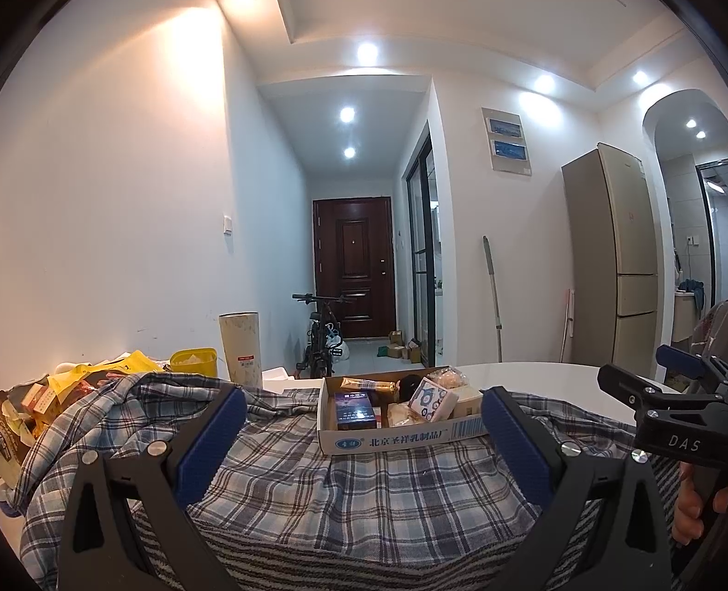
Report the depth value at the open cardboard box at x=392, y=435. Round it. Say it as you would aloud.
Thirteen inches
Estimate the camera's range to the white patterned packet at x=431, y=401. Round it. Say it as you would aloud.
Fourteen inches
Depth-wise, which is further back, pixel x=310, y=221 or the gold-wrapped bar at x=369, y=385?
Pixel x=310, y=221
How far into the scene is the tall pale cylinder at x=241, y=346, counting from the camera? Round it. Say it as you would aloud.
Twenty inches
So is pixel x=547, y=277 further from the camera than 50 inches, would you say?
Yes
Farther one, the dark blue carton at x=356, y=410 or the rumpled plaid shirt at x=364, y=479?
The dark blue carton
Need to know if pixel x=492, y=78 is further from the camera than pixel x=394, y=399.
Yes
